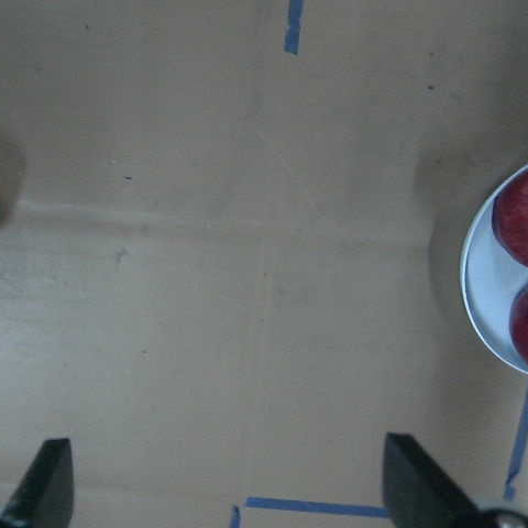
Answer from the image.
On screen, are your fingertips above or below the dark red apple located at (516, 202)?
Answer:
In the image, the fingertips are below the dark red apple located at (516, 202).
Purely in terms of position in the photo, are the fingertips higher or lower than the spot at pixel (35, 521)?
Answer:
The fingertips are higher in the photo.
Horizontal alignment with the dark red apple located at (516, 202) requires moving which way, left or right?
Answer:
Easy: right.
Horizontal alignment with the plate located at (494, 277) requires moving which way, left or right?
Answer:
Easy: right.
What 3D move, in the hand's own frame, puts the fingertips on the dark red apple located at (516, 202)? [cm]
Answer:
You'd move 21.7 cm to the right, 8.3 cm up and 20.2 cm forward.
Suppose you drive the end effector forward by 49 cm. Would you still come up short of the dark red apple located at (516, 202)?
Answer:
No.
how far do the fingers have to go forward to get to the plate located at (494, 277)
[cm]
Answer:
About 25.0 cm along the axis.
